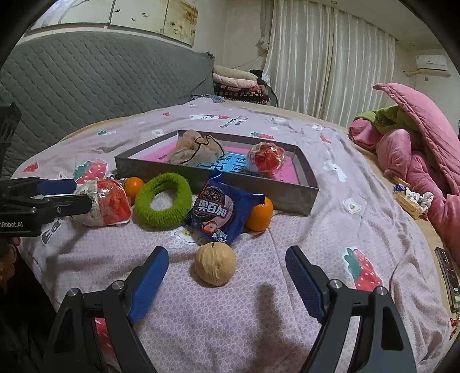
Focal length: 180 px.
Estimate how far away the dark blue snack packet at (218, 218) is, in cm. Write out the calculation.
True size ≈ 5.2 cm
Edges: (207, 237), (237, 188)
Size in pixels = √((237 − 207)² + (237 − 188)²) = 57 px
Depth = focal length × true size ÷ size in pixels = 180 × 5.2 ÷ 57 = 16.4 cm
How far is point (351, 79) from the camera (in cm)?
171.3
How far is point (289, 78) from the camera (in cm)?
211.5
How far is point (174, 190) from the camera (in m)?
0.218
